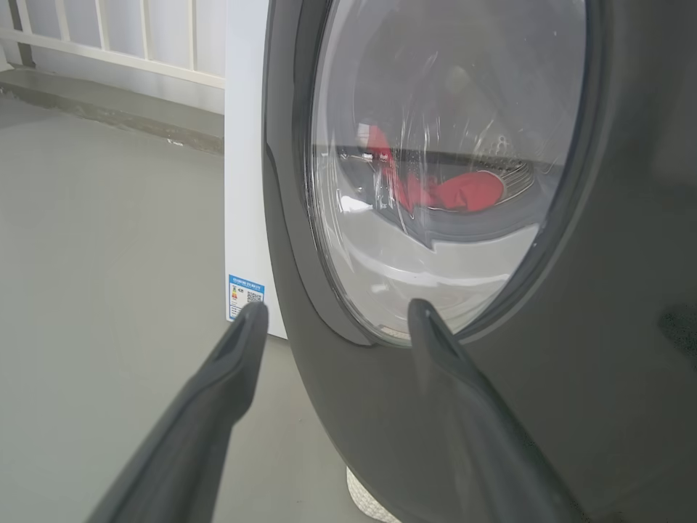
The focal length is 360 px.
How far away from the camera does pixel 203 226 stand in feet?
2.769

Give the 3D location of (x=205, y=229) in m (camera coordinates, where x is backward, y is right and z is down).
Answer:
(-0.837, -0.342, -0.076)

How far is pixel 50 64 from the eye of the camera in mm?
1190

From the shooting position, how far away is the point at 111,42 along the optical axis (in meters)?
1.131

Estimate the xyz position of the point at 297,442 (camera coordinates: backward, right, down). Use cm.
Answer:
(-51.1, -7.6, 26.9)

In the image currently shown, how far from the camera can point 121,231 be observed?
0.751 m

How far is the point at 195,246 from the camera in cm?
77.9

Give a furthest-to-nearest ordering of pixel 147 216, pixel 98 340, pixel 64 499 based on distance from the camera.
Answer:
pixel 147 216 → pixel 98 340 → pixel 64 499

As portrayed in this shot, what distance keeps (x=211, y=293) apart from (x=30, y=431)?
0.342m

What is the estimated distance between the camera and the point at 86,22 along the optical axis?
1098 mm

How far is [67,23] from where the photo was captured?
1100mm

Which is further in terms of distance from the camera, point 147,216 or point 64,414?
point 147,216

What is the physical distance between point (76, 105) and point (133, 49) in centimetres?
25.7

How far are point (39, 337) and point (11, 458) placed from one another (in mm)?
190

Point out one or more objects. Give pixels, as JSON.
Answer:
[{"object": "low step", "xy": [104, 99]}]

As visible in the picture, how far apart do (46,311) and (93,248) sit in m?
0.174

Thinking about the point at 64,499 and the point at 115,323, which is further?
the point at 115,323

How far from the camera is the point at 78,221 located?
28.87 inches
